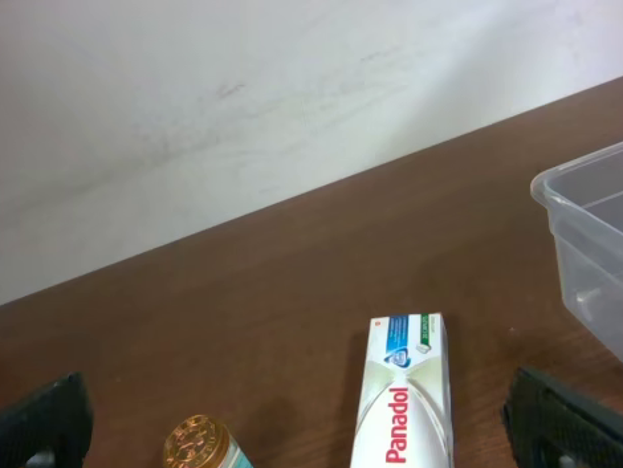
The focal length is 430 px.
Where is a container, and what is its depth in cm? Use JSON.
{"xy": [202, 452], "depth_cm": 22.9}
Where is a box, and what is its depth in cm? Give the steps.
Position in the image: (402, 435)
Endpoints: (361, 395), (448, 395)
Apparent size = 448 - 361 = 87 px
Actual size ~ 5.2 cm
Distance from the camera = focal length * actual size / apparent size = 430 * 5.2 / 87 = 25.7 cm
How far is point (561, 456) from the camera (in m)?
0.078
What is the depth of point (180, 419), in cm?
33.7
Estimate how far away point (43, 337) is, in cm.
53.4
